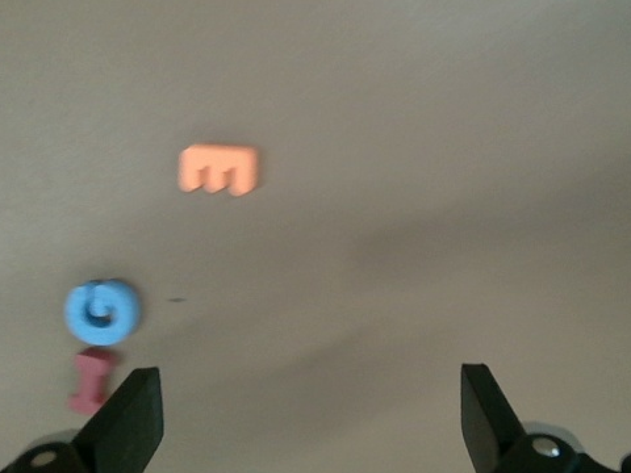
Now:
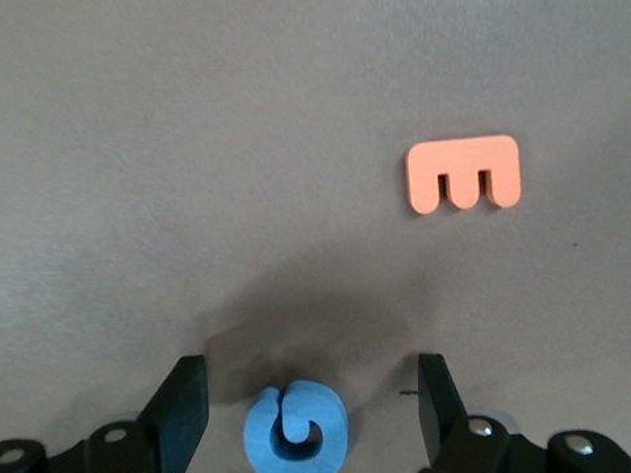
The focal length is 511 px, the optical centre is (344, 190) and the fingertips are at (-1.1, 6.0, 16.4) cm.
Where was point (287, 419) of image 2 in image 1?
[94, 301]
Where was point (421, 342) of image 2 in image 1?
[180, 270]
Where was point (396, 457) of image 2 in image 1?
[167, 339]
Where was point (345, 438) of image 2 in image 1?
[133, 319]
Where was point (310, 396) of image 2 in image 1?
[114, 289]
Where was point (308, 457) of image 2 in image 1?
[105, 327]
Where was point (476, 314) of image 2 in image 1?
[210, 257]
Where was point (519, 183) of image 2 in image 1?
[253, 179]
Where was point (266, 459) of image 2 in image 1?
[77, 323]
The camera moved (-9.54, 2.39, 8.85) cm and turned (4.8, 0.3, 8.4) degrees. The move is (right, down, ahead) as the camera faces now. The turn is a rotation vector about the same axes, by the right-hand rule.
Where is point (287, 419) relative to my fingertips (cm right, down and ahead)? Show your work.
In image 1: (94, 301)
Lens distortion: small
Without the rotation = (94, 301) rotated by (-4.8, -0.3, -8.4) degrees = (107, 384)
Shift in x = 107 − 287 = -180 px
Pixels from centre = 107 − 344 = -237 px
Depth = (focal length × move right − pixels from centre × move ahead) ÷ shift = (511 × (-9.54) − (-237) × 8.85) ÷ (-180) = (-4874.94 − (-2097.45)) ÷ (-180) = -2777.49 ÷ (-180) = 15.4 cm
Right of the camera = (x − centre x) × depth ÷ focal length = (287 − 344) × 15.4 ÷ 511 = -1.7 cm
Down from the camera = (y − centre y) × depth ÷ focal length = (419 − 190) × 15.4 ÷ 511 = 6.9 cm
Offset = (right, down, depth) − fingertips = (-1.7, 6.9, 15.4) − (-1.1, 6.0, 16.4) = (-0.6, 0.9, -1.0) cm
Between the fingers? yes
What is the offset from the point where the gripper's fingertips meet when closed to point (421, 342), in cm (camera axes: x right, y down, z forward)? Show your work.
In image 1: (180, 270)
Lens distortion: small
Without the rotation = (180, 270) rotated by (-4.8, -0.3, -8.4) degrees = (191, 339)
Shift in x = 191 − 421 = -230 px
Pixels from centre = 191 − 344 = -153 px
Depth = (focal length × move right − pixels from centre × move ahead) ÷ shift = (511 × (-9.54) − (-153) × 8.85) ÷ (-230) = (-4874.94 − (-1354.05)) ÷ (-230) = -3520.89 ÷ (-230) = 15.3 cm
Right of the camera = (x − centre x) × depth ÷ focal length = (421 − 344) × 15.3 ÷ 511 = 2.3 cm
Down from the camera = (y − centre y) × depth ÷ focal length = (342 − 190) × 15.3 ÷ 511 = 4.6 cm
Offset = (right, down, depth) − fingertips = (2.3, 4.6, 15.3) − (-1.1, 6.0, 16.4) = (3.4, -1.4, -1.1) cm
Between the fingers? maybe
